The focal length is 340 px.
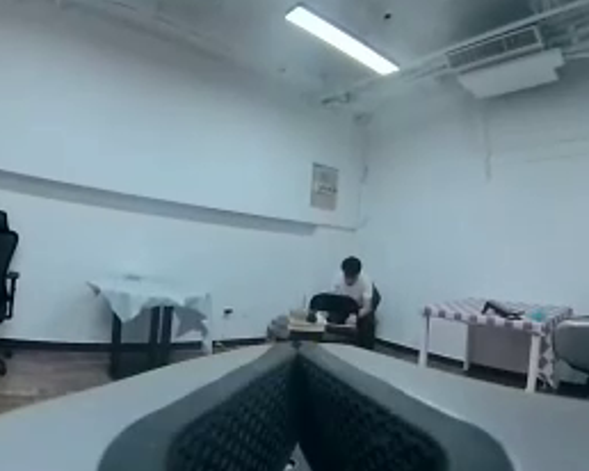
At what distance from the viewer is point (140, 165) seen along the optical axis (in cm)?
315.9

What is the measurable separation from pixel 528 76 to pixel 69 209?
4.544 m

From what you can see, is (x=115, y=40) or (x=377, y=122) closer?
(x=115, y=40)

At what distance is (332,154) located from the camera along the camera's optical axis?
460.1 centimetres

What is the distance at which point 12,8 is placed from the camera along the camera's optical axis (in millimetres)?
2209

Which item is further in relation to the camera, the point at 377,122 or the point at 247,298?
the point at 377,122

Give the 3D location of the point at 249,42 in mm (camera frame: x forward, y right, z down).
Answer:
(3358, -492, -2088)

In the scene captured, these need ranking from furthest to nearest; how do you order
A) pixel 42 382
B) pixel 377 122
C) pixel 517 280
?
pixel 377 122 > pixel 517 280 > pixel 42 382

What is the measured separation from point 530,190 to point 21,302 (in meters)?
4.950

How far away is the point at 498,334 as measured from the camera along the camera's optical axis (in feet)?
10.846

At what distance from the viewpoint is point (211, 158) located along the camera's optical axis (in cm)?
359.2

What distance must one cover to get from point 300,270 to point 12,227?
3.182 meters

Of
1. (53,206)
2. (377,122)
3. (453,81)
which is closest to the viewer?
(53,206)

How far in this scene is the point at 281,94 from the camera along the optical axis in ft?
13.355

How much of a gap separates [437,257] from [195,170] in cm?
291.5

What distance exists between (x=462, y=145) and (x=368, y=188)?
145.2cm

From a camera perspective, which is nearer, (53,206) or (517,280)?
(53,206)

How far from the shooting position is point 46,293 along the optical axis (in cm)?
275.1

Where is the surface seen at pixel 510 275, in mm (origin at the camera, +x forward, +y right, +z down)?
(3300, 2215, 478)

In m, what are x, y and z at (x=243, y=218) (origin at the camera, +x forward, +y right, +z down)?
(3.920, -0.584, -0.187)

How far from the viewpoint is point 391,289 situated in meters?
4.414

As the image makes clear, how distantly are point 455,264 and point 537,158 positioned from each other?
1453mm

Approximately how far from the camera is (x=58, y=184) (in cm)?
275.9
